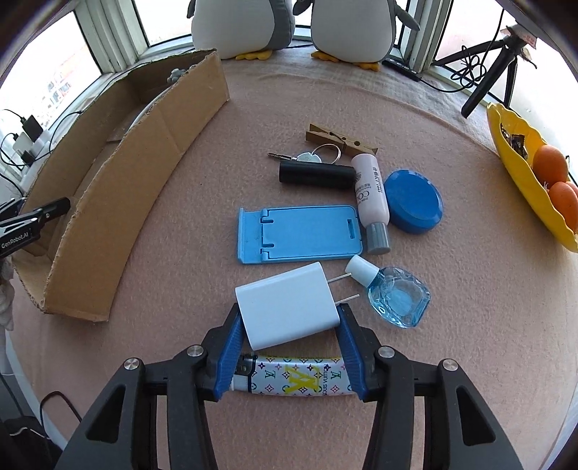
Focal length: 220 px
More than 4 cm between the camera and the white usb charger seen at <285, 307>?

Yep

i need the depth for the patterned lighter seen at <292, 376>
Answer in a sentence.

The depth at the patterned lighter seen at <292, 376> is 10.5 cm.

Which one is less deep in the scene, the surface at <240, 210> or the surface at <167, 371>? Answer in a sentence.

Between the surface at <240, 210> and the surface at <167, 371>, the one closer to the camera is the surface at <167, 371>.

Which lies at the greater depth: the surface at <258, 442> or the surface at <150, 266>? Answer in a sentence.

Looking at the surface at <258, 442> and the surface at <150, 266>, the one further back is the surface at <150, 266>.

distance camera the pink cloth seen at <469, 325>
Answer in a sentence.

Relative to the camera, the pink cloth seen at <469, 325> sits at a depth of 11.7 cm.

